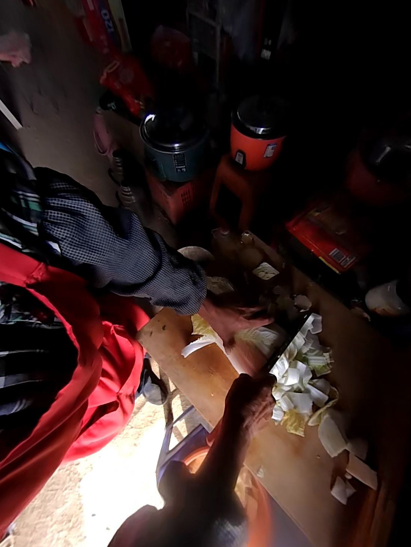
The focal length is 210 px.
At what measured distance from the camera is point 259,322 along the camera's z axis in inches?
15.84

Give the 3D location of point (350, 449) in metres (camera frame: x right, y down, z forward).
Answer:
(0.268, 0.324, 0.386)

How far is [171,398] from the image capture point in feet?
3.78

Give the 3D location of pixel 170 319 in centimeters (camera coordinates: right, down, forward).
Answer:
(-8.2, 10.6, 48.7)

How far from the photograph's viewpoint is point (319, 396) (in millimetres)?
416

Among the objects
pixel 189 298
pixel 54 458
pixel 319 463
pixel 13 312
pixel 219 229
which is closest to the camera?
pixel 13 312

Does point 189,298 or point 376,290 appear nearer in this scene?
point 189,298

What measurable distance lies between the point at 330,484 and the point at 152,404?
0.97 metres

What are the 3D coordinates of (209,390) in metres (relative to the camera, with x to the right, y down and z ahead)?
(0.009, 0.239, 0.430)

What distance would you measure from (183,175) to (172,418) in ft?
4.37

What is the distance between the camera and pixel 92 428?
0.38m

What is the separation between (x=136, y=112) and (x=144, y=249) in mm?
1412

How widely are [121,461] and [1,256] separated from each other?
4.409ft

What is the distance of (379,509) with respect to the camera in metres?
0.34

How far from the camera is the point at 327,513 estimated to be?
14.33 inches

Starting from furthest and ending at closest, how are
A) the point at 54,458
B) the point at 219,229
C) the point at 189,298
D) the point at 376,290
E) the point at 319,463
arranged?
the point at 219,229
the point at 376,290
the point at 319,463
the point at 189,298
the point at 54,458

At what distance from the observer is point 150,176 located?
1.35m

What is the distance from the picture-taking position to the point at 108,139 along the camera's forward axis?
149.5cm

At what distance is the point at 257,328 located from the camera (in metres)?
0.41

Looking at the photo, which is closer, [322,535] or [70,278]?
[70,278]

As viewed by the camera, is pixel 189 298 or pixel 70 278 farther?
pixel 189 298

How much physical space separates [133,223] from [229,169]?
0.93 metres

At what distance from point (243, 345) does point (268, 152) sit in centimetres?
82.1
